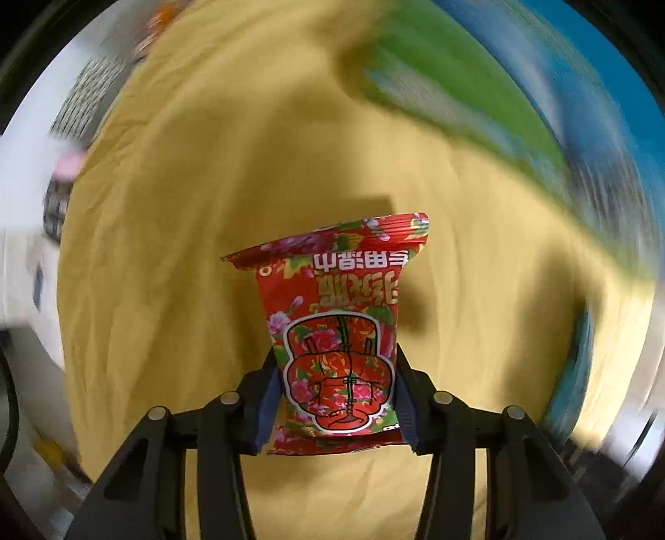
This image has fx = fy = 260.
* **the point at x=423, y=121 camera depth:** 10.3 centimetres.
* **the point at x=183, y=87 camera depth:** 9.8 centimetres.
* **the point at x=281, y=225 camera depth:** 10.9 centimetres.
